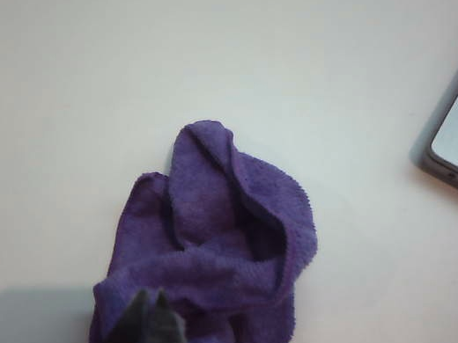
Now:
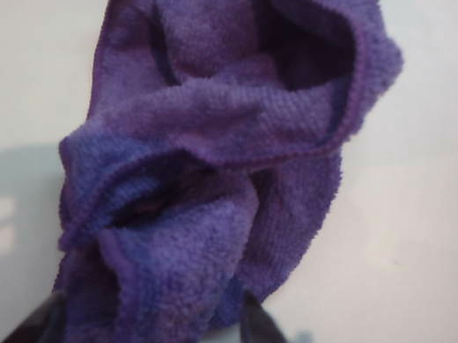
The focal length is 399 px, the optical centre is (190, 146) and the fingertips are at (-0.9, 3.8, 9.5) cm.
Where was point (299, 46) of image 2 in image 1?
[259, 229]
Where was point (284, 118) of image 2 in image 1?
[248, 279]
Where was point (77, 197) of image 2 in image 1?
[109, 330]
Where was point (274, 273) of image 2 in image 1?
out of view
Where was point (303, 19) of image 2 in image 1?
[259, 214]
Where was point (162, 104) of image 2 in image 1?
[170, 263]
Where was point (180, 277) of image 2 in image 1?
out of view
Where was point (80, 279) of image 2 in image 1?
out of view
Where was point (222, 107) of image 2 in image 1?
[210, 269]
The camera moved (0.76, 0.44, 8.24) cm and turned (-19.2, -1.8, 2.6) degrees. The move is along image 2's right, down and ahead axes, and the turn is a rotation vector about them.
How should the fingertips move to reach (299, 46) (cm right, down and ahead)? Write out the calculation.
In image 1: (259, 229)
Lens distortion: small
Without the rotation = (259, 229) rotated by (19.2, 1.8, -2.6) degrees = (272, 90)
Shift in y = 90 − 46 = 44 px
Pixels from centre = 90 − 146 = -56 px
Depth = (focal length × move down − pixels from centre × move ahead) ÷ shift = (399 × 0.44 − (-56) × 8.24) ÷ 44 = (175.56 − (-461.44)) ÷ 44 = 637 ÷ 44 = 14.5 cm
Right of the camera = (x − centre x) × depth ÷ focal length = (299 − 190) × 14.5 ÷ 399 = 4.0 cm
Down from the camera = (y − centre y) × depth ÷ focal length = (46 − 146) × 14.5 ÷ 399 = -3.6 cm
From the fingertips = (right, down, depth) − fingertips = (4.0, -3.6, 14.5) − (-0.9, 3.8, 9.5) = (4.9, -7.4, 5.0) cm
Between the fingers? no
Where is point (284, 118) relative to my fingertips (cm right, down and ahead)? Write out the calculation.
In image 1: (248, 279)
Lens distortion: small
Without the rotation = (248, 279) rotated by (19.2, 1.8, -2.6) degrees = (260, 138)
Shift in x = 260 − 284 = -24 px
Pixels from centre = 260 − 190 = 70 px
Depth = (focal length × move right − pixels from centre × move ahead) ÷ shift = (399 × 0.76 − 70 × 8.24) ÷ (-24) = (303.24 − 576.8) ÷ (-24) = -273.56 ÷ (-24) = 11.4 cm
Right of the camera = (x − centre x) × depth ÷ focal length = (284 − 190) × 11.4 ÷ 399 = 2.7 cm
Down from the camera = (y − centre y) × depth ÷ focal length = (118 − 146) × 11.4 ÷ 399 = -0.8 cm
From the fingertips = (right, down, depth) − fingertips = (2.7, -0.8, 11.4) − (-0.9, 3.8, 9.5) = (3.6, -4.6, 1.9) cm
Between the fingers? no
